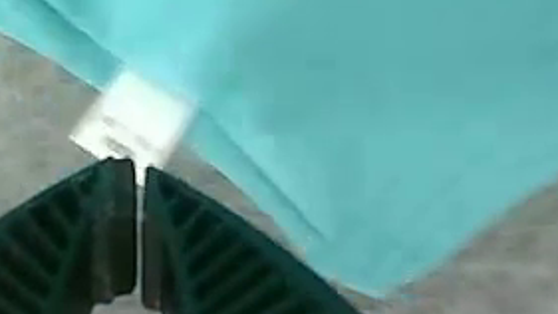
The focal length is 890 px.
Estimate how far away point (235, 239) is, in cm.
11.3
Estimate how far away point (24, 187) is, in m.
0.182
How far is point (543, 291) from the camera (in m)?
0.180
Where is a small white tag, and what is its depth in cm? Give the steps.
Position in the image: (136, 120)
Edge pixels: (96, 103), (173, 148)
Size in the image = sqrt((173 - 96)**2 + (148 - 103)**2) = 89 px
True size ~ 1.6 cm
Distance from the camera = focal length * true size / size in the image = 890 * 1.6 / 89 = 16.0 cm
